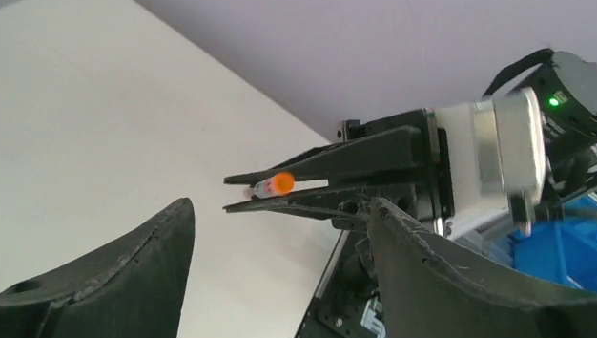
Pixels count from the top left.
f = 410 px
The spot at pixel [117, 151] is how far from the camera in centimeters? 62.5
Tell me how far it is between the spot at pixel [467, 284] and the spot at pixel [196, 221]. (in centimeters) 58.5
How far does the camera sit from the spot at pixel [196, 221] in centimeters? 62.5
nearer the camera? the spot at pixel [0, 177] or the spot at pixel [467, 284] spot at pixel [467, 284]
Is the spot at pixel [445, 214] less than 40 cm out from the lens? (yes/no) yes
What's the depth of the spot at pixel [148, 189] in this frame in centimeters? 61.6
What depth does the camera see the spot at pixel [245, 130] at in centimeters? 77.0
